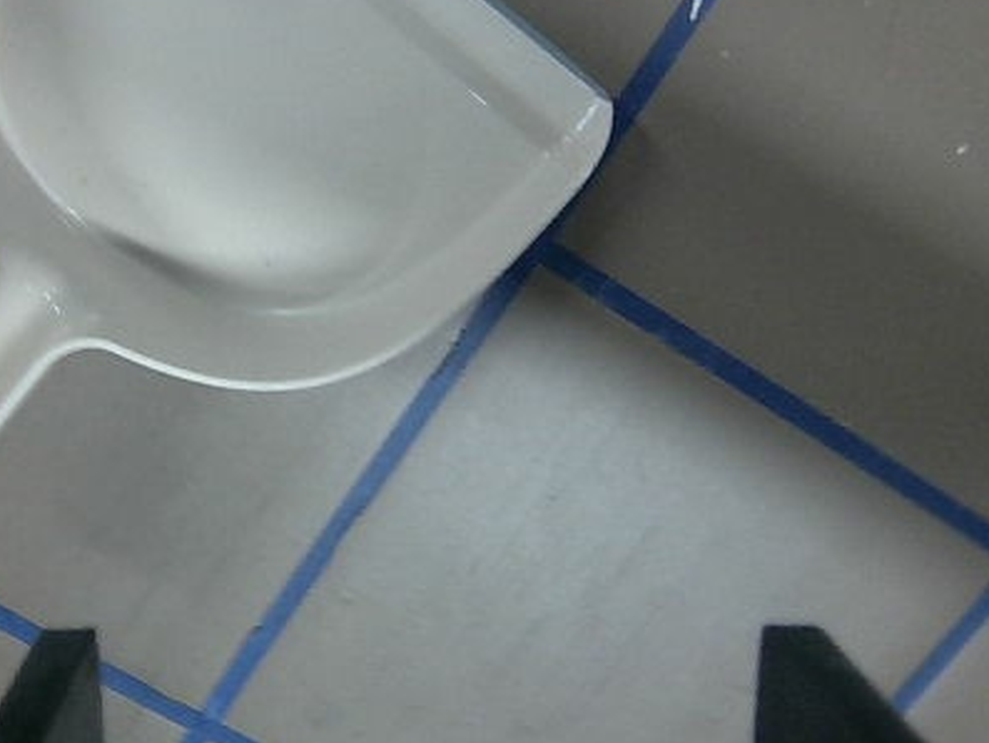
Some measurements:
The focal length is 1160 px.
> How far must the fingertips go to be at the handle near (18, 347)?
Something like 26.0 cm.
